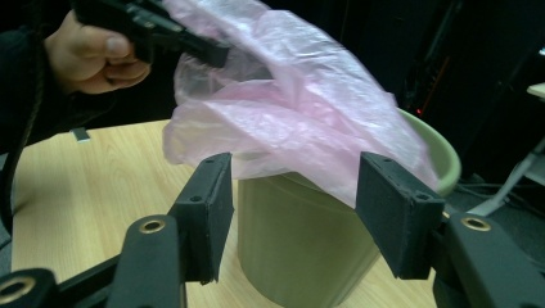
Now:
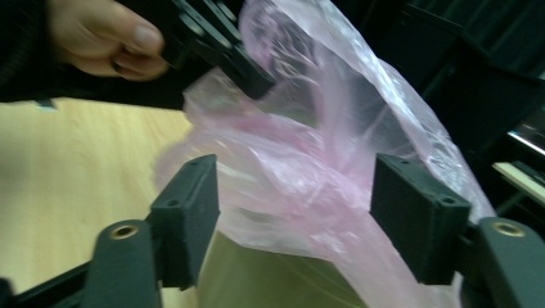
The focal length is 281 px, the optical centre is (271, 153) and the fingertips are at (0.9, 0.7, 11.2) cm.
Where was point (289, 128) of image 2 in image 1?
[259, 87]
